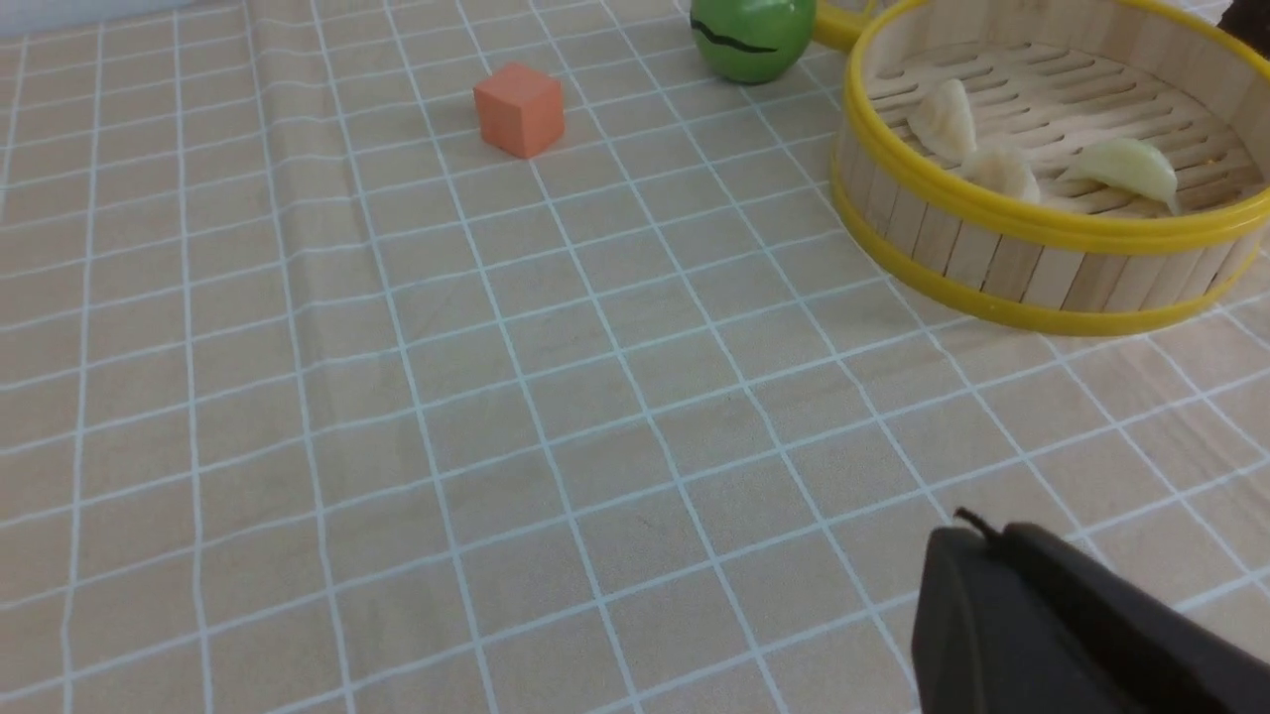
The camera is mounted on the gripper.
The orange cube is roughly forty-nine millimetres across.
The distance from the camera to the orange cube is four hundred ninety-eight millimetres.
